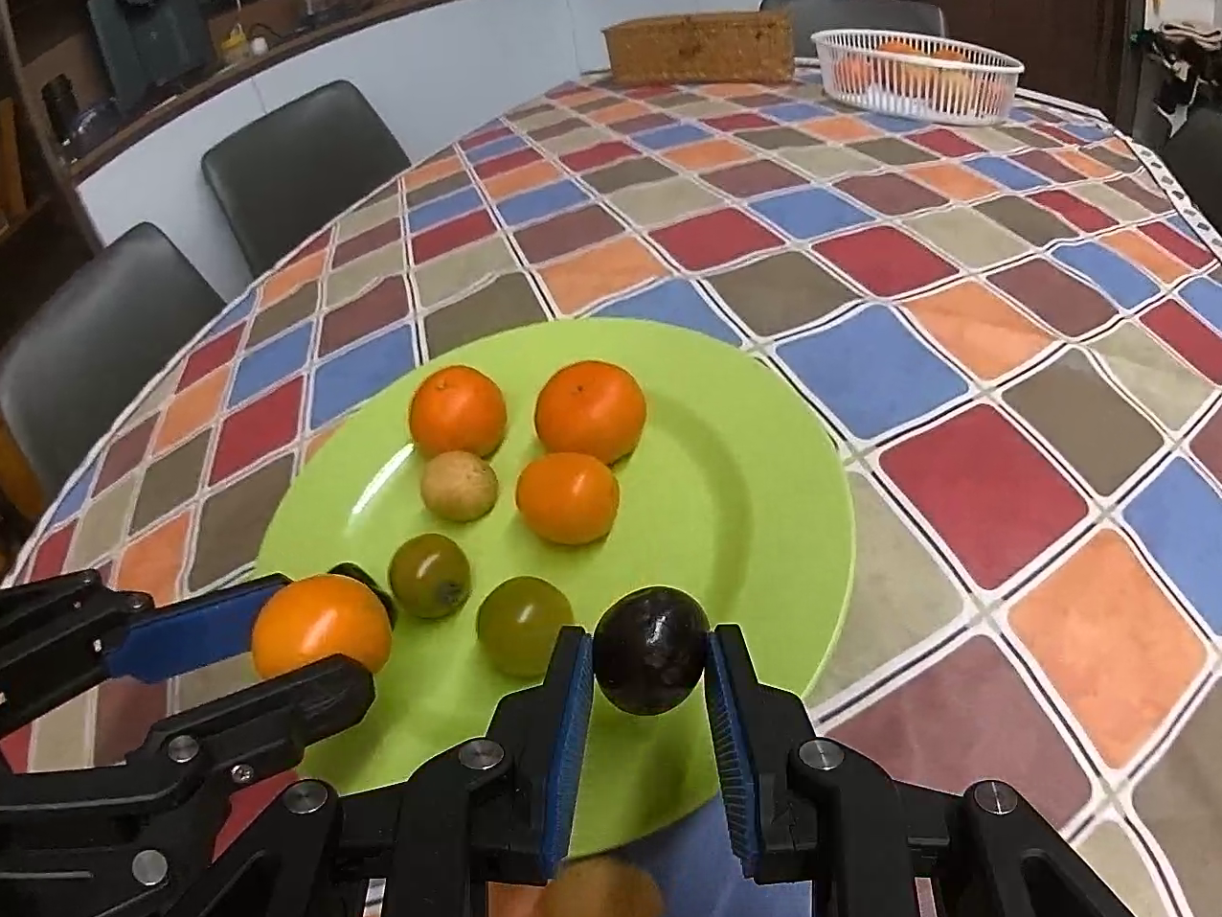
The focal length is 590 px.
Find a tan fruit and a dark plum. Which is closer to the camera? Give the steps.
Tan fruit: at (461, 487), depth ~ 19.4 cm
Dark plum: at (652, 634), depth ~ 11.5 cm
Depths: 11.5 < 19.4
Closer to the camera: dark plum
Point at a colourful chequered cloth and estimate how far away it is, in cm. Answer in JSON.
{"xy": [1126, 600], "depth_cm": 15.0}
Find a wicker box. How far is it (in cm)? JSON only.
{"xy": [679, 46], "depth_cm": 61.4}
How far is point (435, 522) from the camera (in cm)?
20.9
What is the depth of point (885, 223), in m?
0.325
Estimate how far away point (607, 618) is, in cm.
12.2
